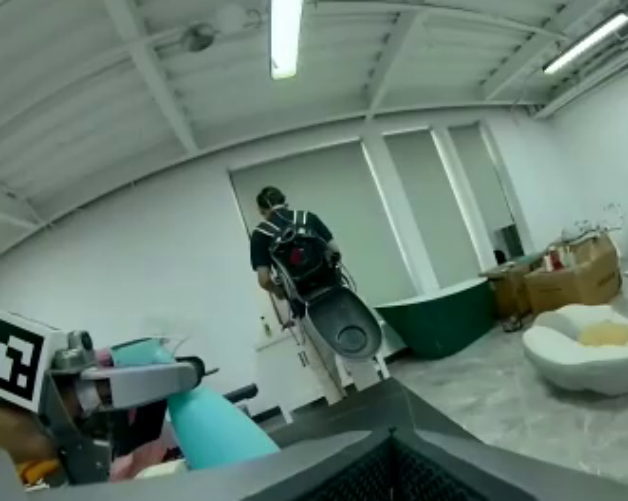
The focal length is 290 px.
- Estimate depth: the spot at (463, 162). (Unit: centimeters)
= 356
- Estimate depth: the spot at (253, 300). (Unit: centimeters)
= 289
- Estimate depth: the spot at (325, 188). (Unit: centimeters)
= 329
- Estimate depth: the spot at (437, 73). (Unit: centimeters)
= 294
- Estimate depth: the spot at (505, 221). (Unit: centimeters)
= 349
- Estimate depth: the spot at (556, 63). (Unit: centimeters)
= 229
